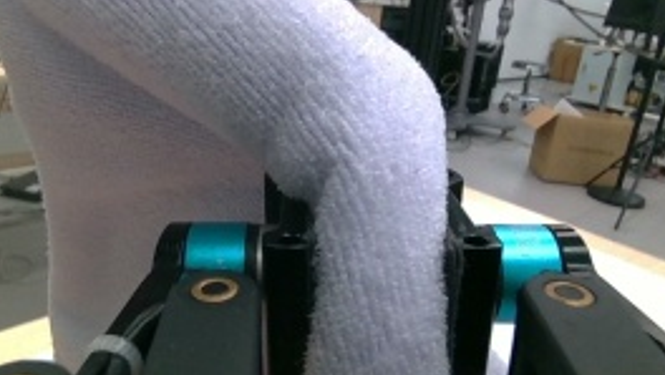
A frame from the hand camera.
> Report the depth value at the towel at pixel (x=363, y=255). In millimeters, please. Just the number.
81
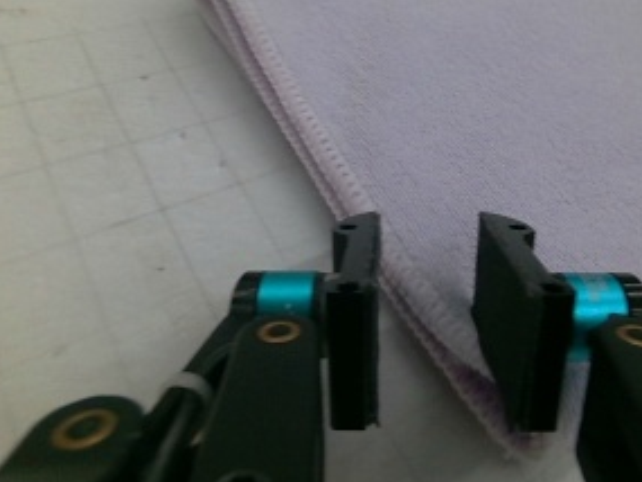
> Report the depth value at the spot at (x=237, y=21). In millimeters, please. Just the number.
138
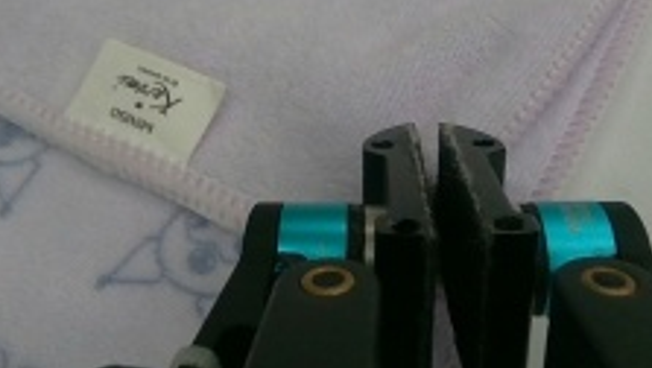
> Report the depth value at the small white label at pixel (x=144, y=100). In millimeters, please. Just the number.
138
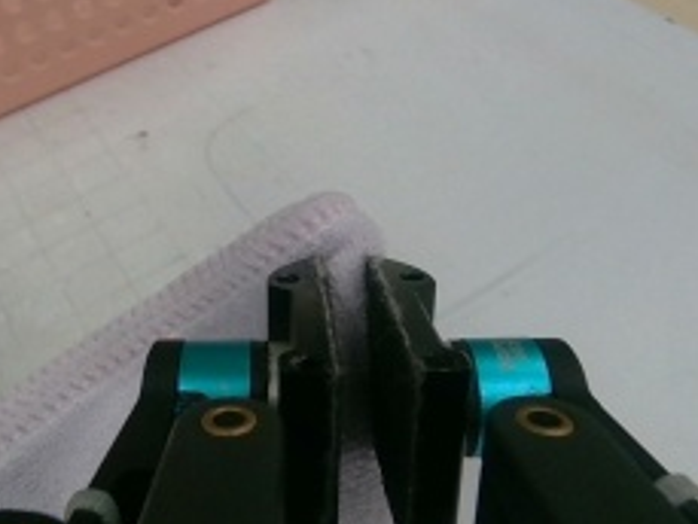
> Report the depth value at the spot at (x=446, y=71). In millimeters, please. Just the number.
330
